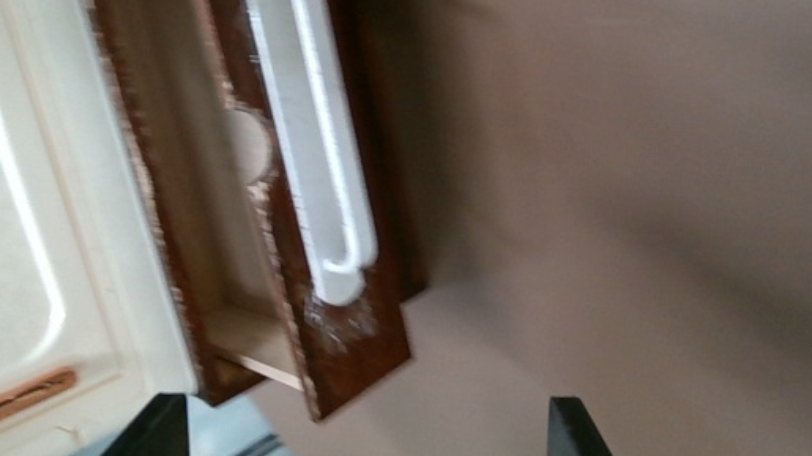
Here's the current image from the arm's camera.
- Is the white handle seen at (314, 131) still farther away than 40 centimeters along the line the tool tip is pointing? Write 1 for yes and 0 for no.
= 0
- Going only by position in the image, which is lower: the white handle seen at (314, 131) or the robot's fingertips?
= the robot's fingertips
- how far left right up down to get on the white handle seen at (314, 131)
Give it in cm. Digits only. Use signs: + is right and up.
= -3.7, 5.0
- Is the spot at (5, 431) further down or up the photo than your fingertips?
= down
